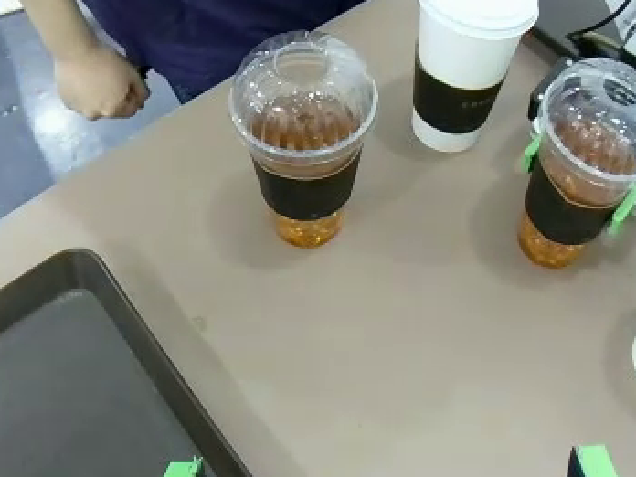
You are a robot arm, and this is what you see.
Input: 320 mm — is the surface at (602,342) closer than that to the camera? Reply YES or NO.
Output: NO
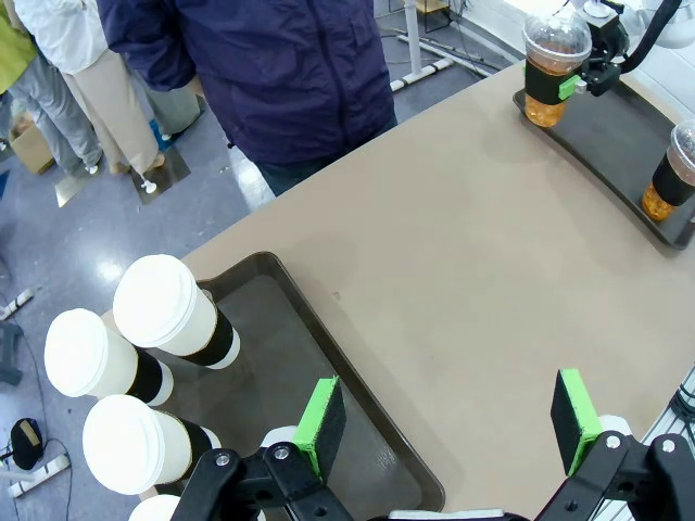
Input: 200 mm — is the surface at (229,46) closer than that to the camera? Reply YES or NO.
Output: NO
